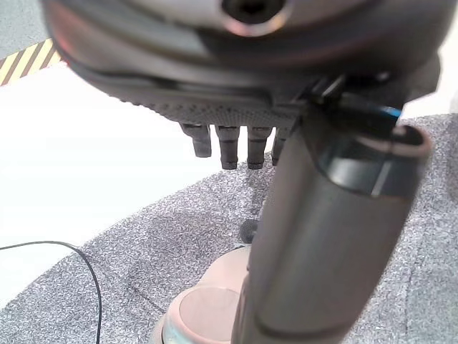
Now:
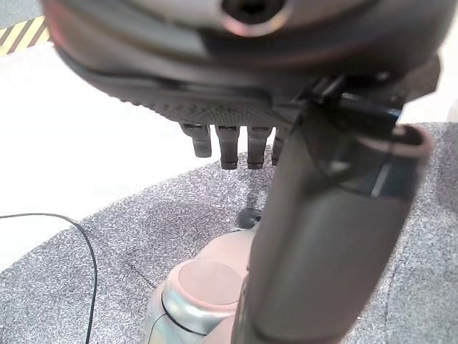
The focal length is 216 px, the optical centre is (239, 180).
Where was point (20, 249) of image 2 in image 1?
[23, 279]
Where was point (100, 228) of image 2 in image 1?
[101, 253]
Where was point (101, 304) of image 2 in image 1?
[107, 331]
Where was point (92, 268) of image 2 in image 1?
[96, 294]
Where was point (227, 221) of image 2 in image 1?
[230, 235]
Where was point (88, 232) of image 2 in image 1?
[89, 257]
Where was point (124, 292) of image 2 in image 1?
[130, 317]
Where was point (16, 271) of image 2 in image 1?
[21, 302]
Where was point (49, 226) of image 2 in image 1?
[51, 254]
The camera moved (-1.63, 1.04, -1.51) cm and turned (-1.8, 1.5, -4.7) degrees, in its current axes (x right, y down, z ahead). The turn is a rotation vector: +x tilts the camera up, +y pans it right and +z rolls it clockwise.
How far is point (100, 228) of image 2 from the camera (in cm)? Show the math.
Same point in image 1: (101, 253)
Lens distortion: small
With the camera's turn undone = (101, 253) rotated by (1.8, -1.5, 4.7) degrees = (89, 235)
Shift in x = 89 - 100 = -11 px
Pixels from centre = 89 - 239 = -150 px
Depth = (focal length · move right - pixels from centre · move ahead) / shift = (216 · (-1.63) - (-150) · (-1.51)) / (-11) = (-352.08 - 226.5) / (-11) = -578.58 / (-11) = 52.6 cm
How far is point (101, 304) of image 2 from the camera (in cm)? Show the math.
Same point in image 1: (107, 331)
Lens distortion: small
With the camera's turn undone = (107, 331) rotated by (1.8, -1.5, 4.7) degrees = (90, 312)
Shift in x = 90 - 101 = -11 px
Pixels from centre = 90 - 239 = -149 px
Depth = (focal length · move right - pixels from centre · move ahead) / shift = (216 · (-1.63) - (-149) · (-1.51)) / (-11) = (-352.08 - 224.99) / (-11) = -577.07 / (-11) = 52.5 cm
